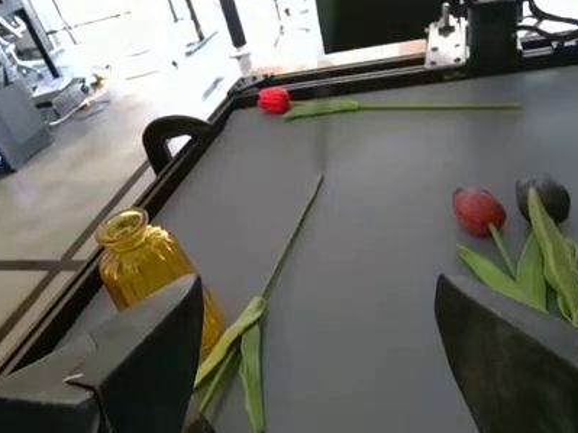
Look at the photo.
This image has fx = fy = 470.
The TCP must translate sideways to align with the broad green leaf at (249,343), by 0.029 metres to the left.
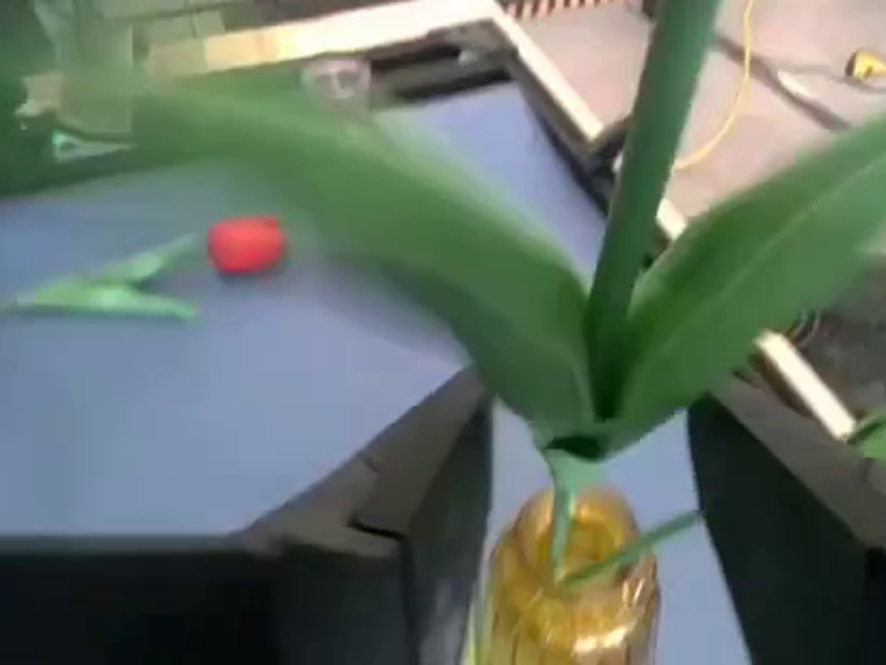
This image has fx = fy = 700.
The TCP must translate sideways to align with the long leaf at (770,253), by 0.021 metres to the right.
